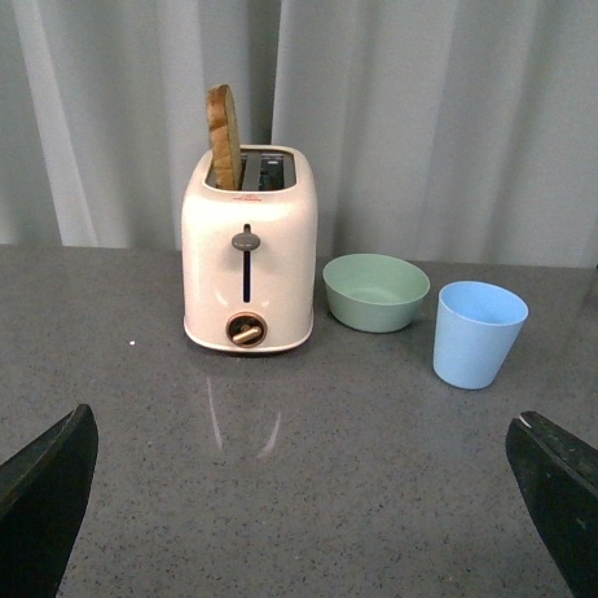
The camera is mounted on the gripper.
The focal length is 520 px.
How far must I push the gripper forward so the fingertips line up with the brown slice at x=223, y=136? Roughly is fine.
0.43 m.
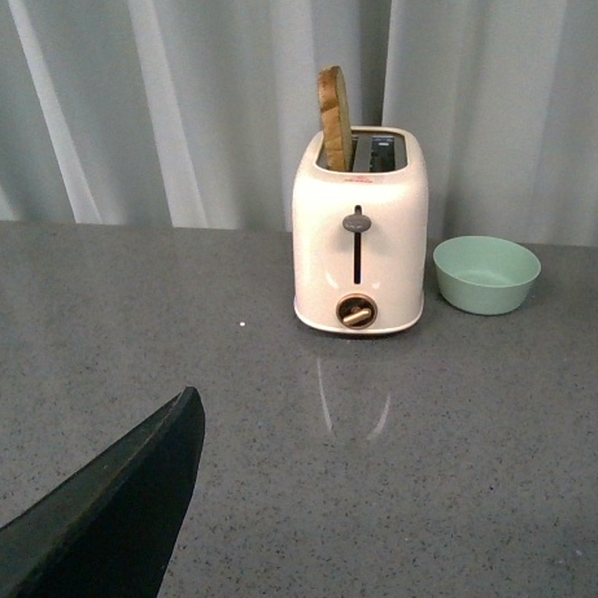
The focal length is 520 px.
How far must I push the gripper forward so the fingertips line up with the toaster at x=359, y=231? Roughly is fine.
0.33 m.
